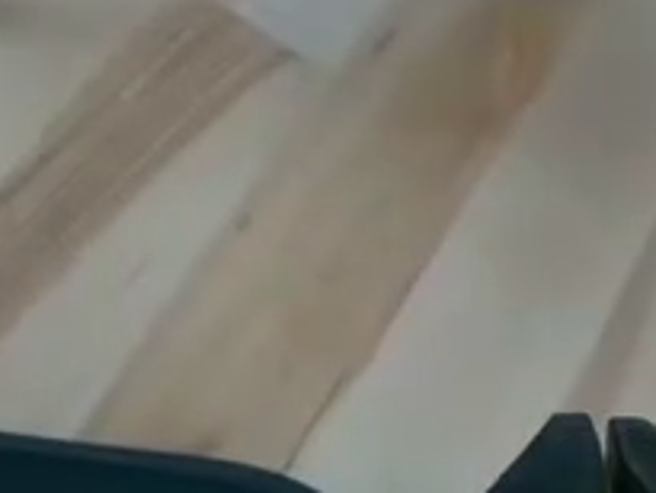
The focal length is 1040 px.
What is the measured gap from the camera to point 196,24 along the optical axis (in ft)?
0.847

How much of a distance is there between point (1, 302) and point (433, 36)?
121 mm

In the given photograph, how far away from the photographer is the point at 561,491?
82 mm

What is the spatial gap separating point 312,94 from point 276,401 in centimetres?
7.6

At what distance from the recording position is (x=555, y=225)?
254mm

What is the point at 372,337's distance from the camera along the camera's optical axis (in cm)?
23.8

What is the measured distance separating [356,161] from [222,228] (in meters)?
0.036

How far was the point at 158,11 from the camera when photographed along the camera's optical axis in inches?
10.16

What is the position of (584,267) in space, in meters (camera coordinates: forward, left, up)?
(0.251, -0.064, -0.005)

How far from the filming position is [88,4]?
0.256m

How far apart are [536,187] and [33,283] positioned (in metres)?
0.118

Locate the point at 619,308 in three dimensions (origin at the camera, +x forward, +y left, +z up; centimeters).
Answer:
(24.8, -7.2, -1.5)

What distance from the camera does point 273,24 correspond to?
0.262m

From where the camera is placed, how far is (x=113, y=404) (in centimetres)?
22.5

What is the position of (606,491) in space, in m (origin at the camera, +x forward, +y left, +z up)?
(0.085, -0.024, -0.021)

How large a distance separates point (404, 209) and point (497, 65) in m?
0.049

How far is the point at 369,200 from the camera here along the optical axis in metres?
0.249
